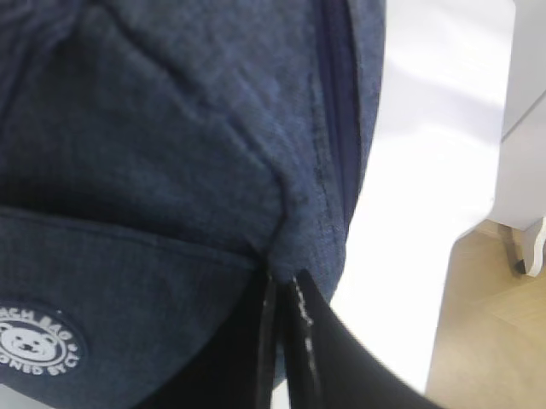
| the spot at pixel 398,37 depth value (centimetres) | 43.8 |
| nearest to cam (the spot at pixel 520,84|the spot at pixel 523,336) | spot at pixel 520,84 |
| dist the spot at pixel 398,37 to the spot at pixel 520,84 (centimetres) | 57.0 |
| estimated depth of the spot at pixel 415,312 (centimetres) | 25.9 |
